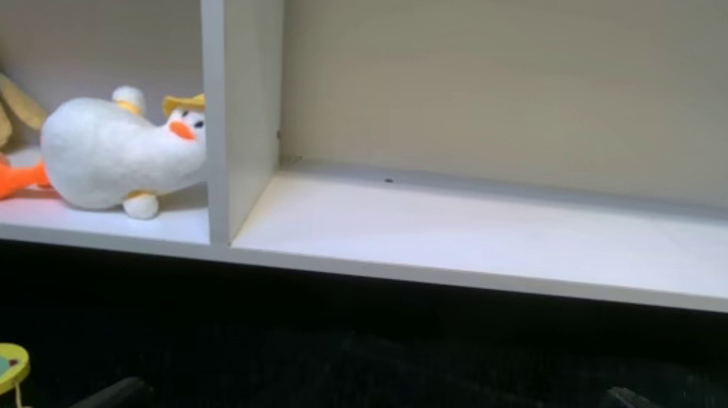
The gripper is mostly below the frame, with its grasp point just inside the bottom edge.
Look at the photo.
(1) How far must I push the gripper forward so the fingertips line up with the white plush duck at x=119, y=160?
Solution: 0.218 meters
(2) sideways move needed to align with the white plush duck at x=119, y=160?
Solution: 0.172 meters left
